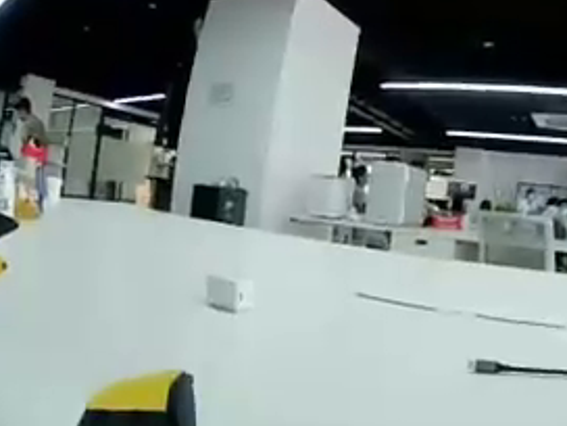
Tell me the distance between the camera and the point at <472, 416>.
A. 0.3ft
B. 0.6ft
C. 0.4ft
D. 0.8ft
-> D
Say which is more distant from the camera: the point at <526, 101> or the point at <299, 76>.
A. the point at <299, 76>
B. the point at <526, 101>
-> B
Which object, the point at <84, 178> or the point at <432, 57>, has more distance to the camera?
A. the point at <84, 178>
B. the point at <432, 57>
-> A
farther from camera: the point at <374, 255> or the point at <365, 42>?
A. the point at <374, 255>
B. the point at <365, 42>
-> B
